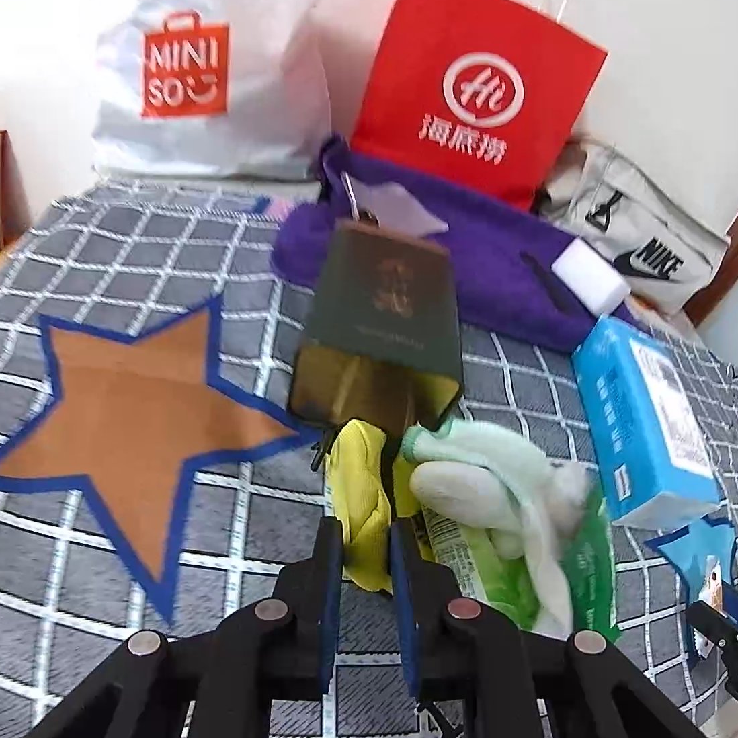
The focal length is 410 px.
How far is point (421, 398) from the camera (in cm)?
19.8
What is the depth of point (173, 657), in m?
0.067
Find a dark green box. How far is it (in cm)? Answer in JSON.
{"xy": [379, 359], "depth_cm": 17.9}
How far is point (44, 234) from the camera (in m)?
0.240
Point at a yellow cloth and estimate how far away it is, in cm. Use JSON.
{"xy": [353, 462], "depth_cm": 14.1}
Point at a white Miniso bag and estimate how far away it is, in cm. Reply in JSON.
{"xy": [249, 110], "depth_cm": 26.9}
